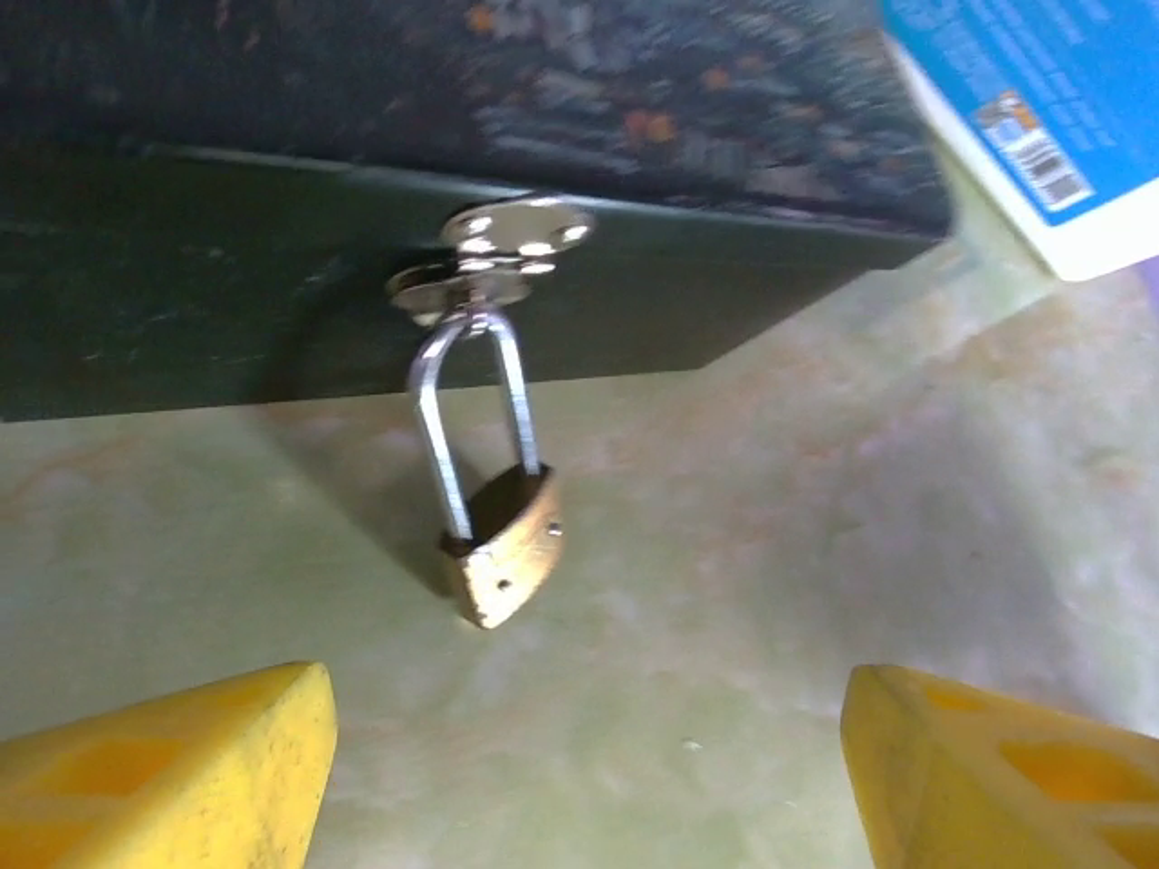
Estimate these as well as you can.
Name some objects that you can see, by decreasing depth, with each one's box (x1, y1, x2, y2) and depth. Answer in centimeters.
blue book: [884, 0, 1159, 281]; 34.6 cm
brass padlock: [409, 304, 563, 628]; 14.3 cm
black box: [0, 0, 951, 420]; 8.0 cm

